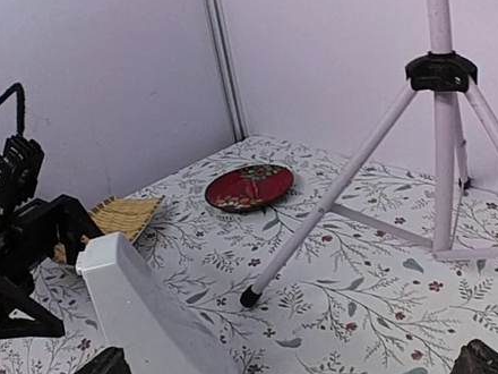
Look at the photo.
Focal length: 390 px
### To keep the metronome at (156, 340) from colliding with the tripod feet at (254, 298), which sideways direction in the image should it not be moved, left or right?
right

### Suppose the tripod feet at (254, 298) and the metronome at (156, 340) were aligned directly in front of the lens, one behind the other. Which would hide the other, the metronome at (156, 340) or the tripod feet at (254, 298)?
the metronome

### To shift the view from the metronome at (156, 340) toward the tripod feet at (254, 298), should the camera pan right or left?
right

